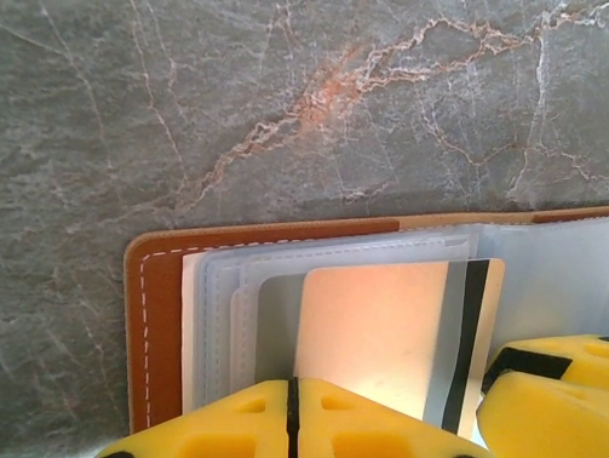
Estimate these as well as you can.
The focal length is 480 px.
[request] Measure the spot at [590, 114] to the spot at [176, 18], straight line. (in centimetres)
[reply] About 11.6 centimetres
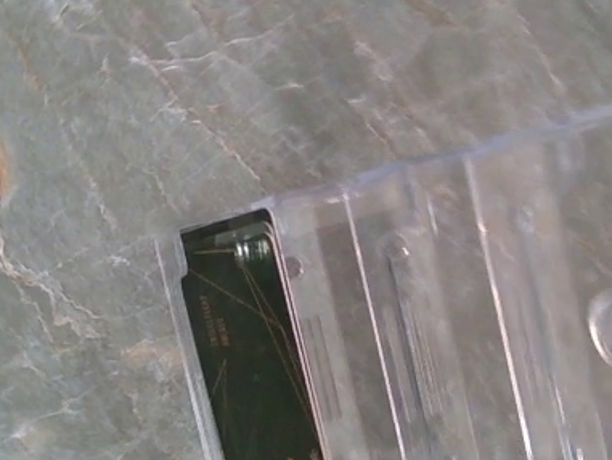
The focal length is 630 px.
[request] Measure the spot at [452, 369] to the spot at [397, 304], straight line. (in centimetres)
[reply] About 3.1 centimetres
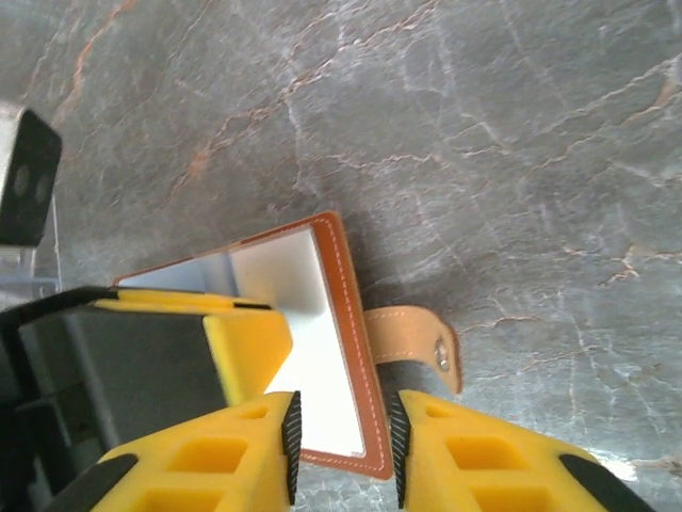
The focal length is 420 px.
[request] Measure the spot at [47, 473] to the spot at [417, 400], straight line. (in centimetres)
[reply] About 10.5 centimetres
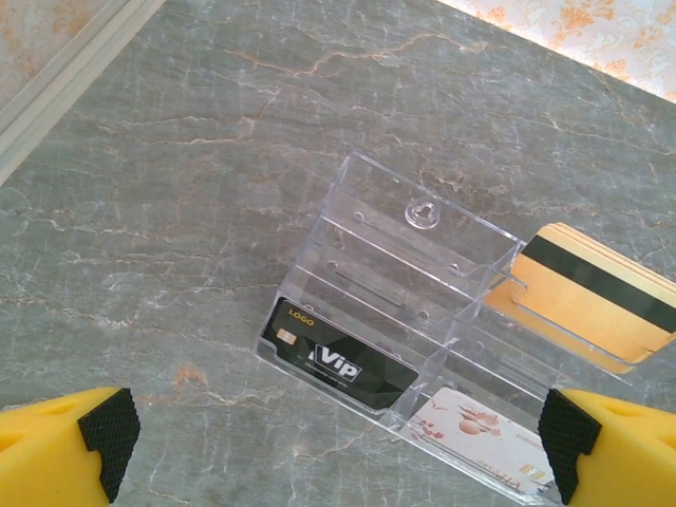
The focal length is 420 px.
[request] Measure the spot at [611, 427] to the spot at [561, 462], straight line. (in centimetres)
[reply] About 2.0 centimetres
